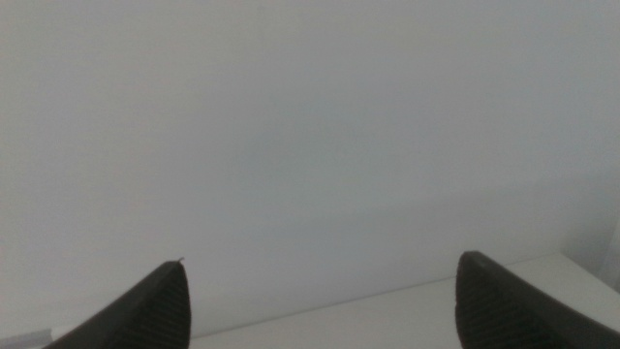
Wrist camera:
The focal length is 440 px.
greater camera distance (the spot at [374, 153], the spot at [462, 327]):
the spot at [374, 153]
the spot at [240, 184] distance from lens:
0.598m
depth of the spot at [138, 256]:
0.596m
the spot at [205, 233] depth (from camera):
0.615m
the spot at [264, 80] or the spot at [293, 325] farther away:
the spot at [293, 325]
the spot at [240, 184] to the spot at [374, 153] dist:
0.201m
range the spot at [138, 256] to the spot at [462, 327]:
0.560m
